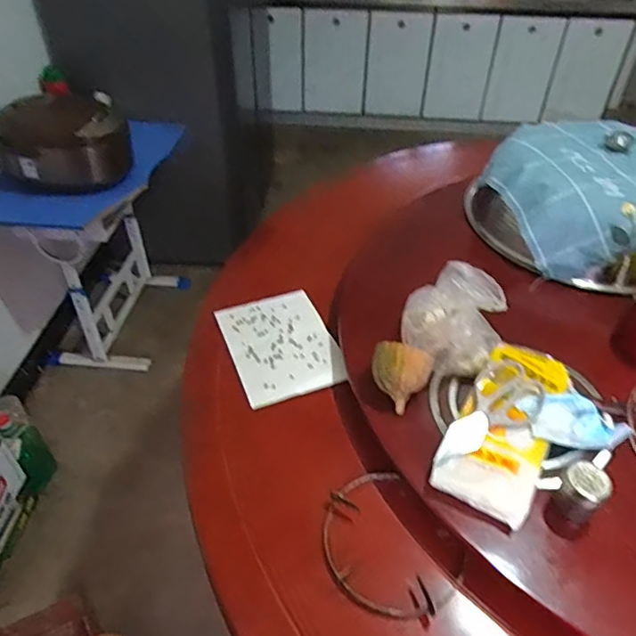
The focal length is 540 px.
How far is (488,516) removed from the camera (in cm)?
68.0

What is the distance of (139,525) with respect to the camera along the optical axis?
1.44 metres

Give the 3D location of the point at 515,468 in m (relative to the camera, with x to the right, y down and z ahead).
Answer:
(0.257, 0.196, 0.706)

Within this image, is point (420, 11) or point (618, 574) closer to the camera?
point (618, 574)

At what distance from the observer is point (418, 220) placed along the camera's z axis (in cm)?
114.1

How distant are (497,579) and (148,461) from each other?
3.771 ft

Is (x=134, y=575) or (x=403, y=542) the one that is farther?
(x=134, y=575)

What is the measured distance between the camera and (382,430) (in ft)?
2.64

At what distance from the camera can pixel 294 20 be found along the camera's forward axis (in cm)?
249.0

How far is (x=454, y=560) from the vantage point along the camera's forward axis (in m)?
0.68

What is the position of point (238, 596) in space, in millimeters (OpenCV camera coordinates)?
(-99, 346, 673)

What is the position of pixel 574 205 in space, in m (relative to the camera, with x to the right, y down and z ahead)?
(0.463, -0.203, 0.978)

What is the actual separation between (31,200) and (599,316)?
128.5cm

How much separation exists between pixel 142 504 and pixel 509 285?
1.11 m

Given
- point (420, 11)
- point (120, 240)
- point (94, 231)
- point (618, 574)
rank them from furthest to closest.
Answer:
point (420, 11)
point (120, 240)
point (94, 231)
point (618, 574)

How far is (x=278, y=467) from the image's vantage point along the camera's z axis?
0.78m

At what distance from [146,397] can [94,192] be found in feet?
2.07

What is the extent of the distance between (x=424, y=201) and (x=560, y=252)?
29.1 cm

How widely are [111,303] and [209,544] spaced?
1.40 metres

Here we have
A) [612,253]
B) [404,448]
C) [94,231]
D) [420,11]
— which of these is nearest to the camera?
[404,448]

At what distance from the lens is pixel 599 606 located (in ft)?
2.02

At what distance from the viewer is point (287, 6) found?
8.016 feet

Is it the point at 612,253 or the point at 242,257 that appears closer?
the point at 612,253
